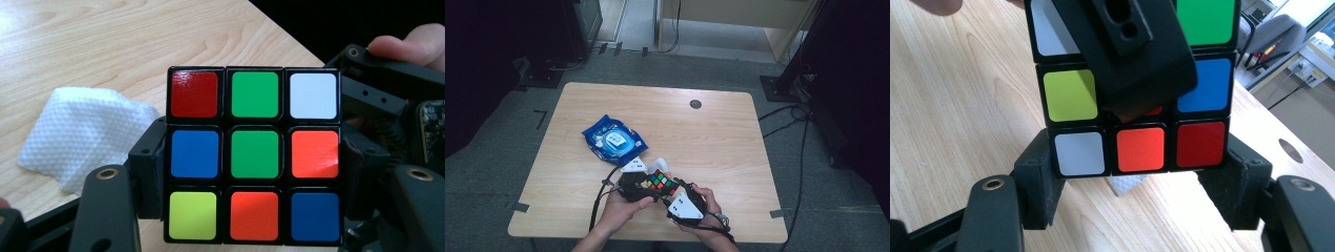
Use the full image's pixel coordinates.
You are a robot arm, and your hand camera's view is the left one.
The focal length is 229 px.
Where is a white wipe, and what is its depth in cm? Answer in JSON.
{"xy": [79, 134], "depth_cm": 15.3}
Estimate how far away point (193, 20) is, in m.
0.322
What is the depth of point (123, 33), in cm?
25.0
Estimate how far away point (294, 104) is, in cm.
8.1
